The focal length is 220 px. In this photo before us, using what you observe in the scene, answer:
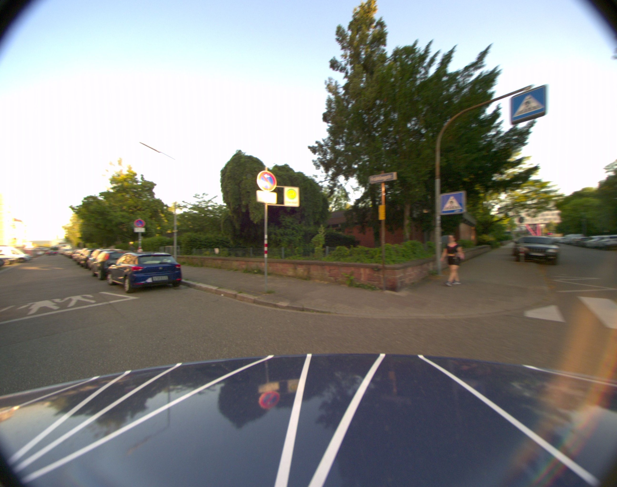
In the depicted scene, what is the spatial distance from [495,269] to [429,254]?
4.03m

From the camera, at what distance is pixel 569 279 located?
8.99m

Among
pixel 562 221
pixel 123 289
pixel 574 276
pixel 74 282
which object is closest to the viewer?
pixel 123 289

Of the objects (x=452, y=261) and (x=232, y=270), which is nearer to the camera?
(x=452, y=261)

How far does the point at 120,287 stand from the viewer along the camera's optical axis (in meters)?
7.91

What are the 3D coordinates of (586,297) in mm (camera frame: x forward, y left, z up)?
(6250, -7996, -1478)

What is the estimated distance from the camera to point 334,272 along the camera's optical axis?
7465mm

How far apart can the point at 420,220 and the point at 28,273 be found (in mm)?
29094

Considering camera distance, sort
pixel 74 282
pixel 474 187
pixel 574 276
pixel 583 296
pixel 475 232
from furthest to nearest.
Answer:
pixel 475 232 > pixel 474 187 > pixel 74 282 > pixel 574 276 > pixel 583 296

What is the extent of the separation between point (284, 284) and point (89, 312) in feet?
18.3

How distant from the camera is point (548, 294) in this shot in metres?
6.61

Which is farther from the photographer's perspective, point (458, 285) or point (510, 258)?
point (510, 258)

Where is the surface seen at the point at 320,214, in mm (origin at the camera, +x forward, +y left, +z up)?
(12400, -646, 1776)

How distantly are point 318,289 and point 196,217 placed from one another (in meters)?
15.8

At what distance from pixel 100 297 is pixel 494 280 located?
47.7 feet

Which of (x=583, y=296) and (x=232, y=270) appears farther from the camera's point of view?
(x=232, y=270)

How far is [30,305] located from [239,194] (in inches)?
295

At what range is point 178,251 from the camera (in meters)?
19.1

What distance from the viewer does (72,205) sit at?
30.3 metres

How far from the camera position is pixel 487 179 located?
13432 millimetres

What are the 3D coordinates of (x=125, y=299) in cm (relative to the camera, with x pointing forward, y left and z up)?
(739, 629, -181)

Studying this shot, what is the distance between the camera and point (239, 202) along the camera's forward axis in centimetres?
927

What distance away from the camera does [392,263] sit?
6.82 m
